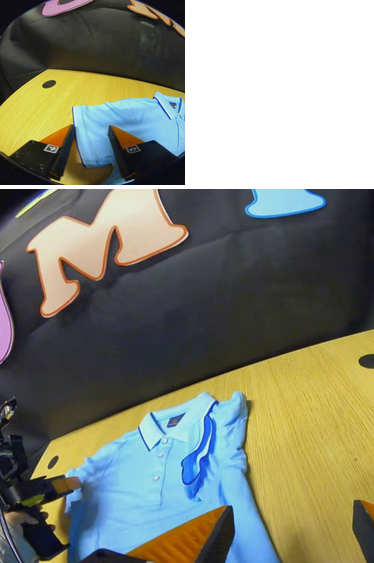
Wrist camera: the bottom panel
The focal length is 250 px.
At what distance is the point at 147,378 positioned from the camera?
0.586 meters

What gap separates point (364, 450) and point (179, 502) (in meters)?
0.248

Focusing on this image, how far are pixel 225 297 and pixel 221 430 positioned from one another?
0.967 ft

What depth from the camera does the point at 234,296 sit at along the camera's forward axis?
466mm

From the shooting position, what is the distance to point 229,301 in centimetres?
47.3

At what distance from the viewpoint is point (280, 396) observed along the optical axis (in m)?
0.384

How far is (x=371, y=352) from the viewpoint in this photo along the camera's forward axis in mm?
368

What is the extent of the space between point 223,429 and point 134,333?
12.40 inches

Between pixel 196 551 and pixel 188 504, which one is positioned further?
pixel 188 504

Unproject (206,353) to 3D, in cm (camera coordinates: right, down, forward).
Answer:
(4.1, -5.5, 53.8)

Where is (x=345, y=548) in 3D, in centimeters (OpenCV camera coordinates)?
(11.8, 17.3, 12.5)

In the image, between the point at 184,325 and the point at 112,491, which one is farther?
the point at 184,325

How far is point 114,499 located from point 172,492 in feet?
0.407

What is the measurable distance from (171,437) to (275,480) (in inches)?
8.61

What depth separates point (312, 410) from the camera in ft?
1.026

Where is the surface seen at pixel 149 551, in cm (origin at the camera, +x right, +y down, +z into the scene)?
(-2.9, 8.6, 8.4)

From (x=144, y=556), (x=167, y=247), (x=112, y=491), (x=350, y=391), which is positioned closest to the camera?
(x=144, y=556)

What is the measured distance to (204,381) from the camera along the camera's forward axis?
570mm

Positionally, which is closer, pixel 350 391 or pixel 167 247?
pixel 350 391

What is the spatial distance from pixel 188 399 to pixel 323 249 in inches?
18.32

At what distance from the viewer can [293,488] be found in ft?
0.713

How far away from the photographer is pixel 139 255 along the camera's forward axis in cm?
44.1

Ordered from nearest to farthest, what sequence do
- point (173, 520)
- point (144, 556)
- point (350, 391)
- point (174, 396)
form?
point (144, 556)
point (173, 520)
point (350, 391)
point (174, 396)
